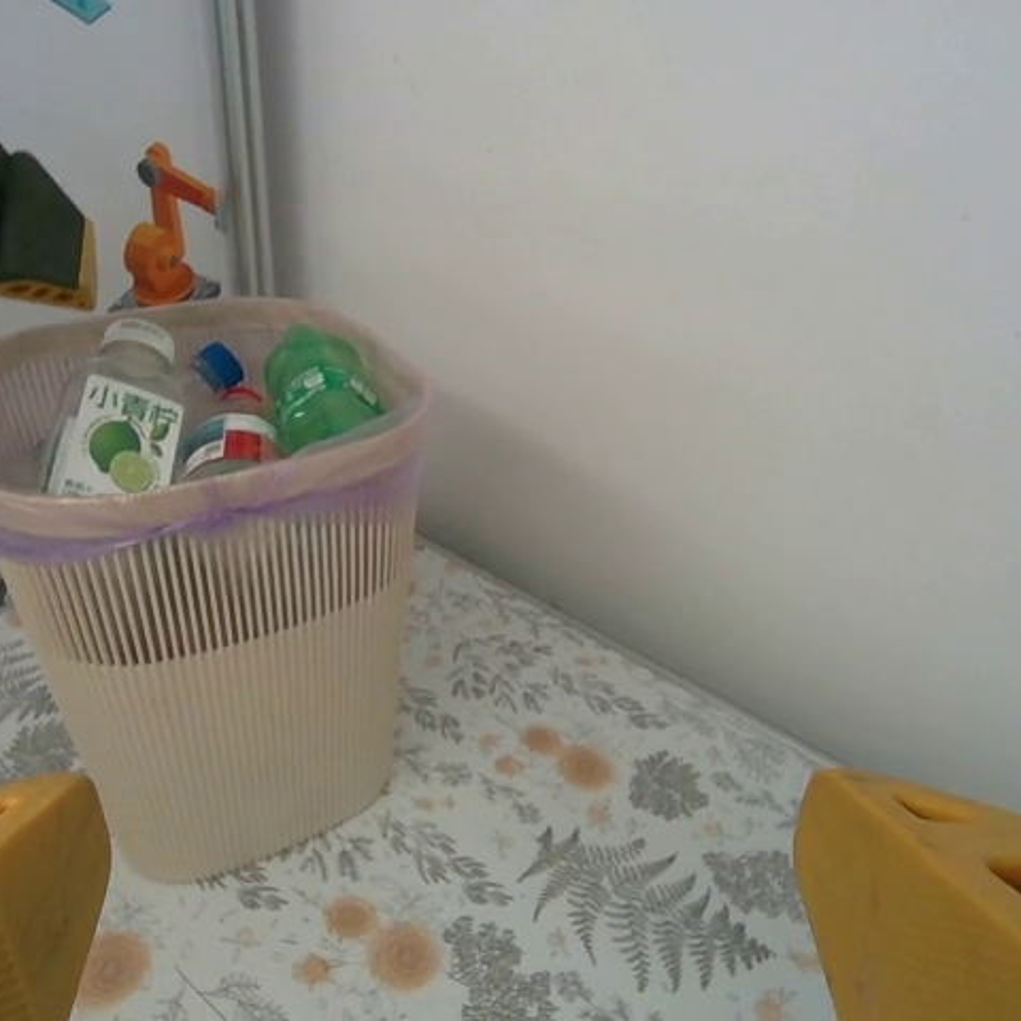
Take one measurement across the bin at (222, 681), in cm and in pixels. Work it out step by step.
Physical span ≈ 21.7 cm
Edge pixels: (33, 644), (417, 471)
Span in pixels = √((417 - 33)² + (644 - 471)²) = 421 px
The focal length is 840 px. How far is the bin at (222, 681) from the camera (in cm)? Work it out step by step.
Depth = focal length · physical span / span in pixels = 840 · 21.7 / 421 = 43.3 cm
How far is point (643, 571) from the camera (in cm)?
75.6
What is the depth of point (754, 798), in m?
0.605
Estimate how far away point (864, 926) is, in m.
0.081
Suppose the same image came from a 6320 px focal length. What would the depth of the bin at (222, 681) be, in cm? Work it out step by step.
Depth = focal length · physical span / span in pixels = 6320 · 21.7 / 421 = 325.8 cm
